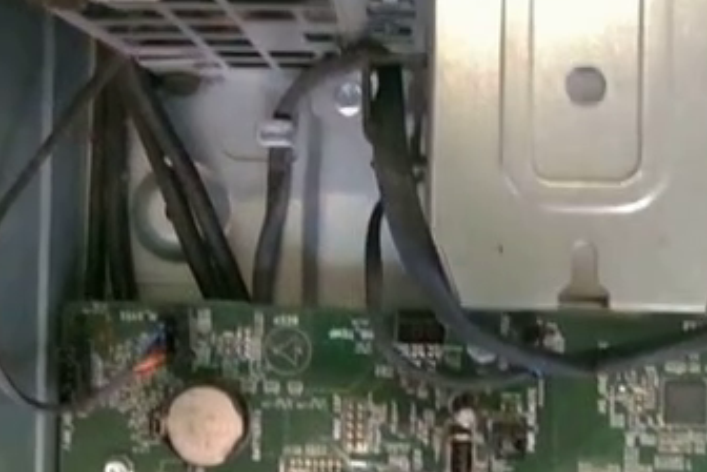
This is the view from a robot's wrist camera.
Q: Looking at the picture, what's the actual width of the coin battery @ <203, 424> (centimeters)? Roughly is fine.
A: Around 2 centimeters across.
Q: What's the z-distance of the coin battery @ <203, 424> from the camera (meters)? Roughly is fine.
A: Around 0.21 meters.
